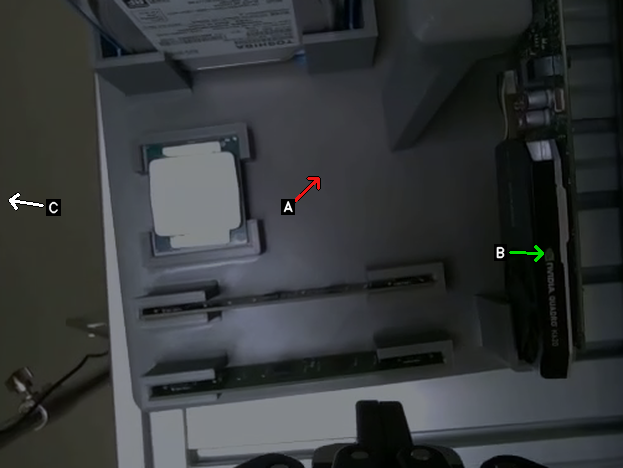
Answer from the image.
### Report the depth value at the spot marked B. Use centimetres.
17.1 cm.

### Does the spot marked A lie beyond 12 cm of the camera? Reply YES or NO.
YES.

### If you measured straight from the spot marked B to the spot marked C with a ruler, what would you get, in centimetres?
128.0 cm.

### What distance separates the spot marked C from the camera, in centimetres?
117.8 cm.

